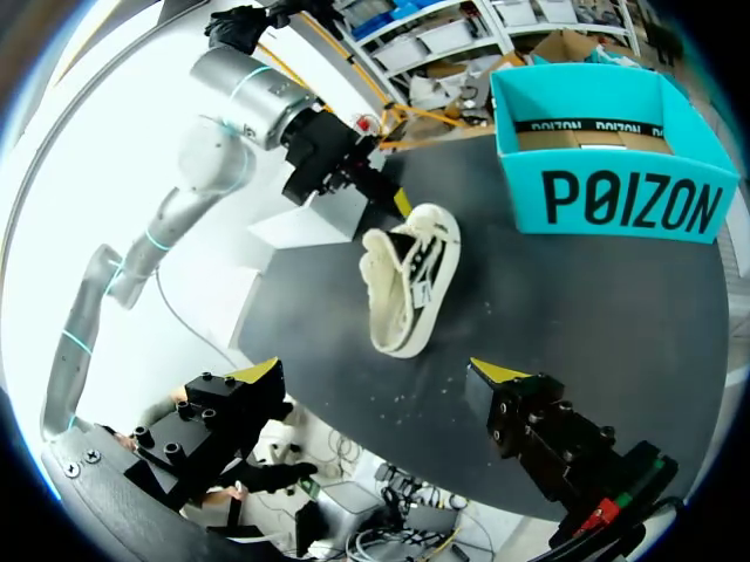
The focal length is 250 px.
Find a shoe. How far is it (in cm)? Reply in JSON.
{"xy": [407, 264], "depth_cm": 32.3}
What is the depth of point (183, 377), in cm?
119.9
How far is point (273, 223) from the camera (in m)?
0.610
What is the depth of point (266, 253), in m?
1.660
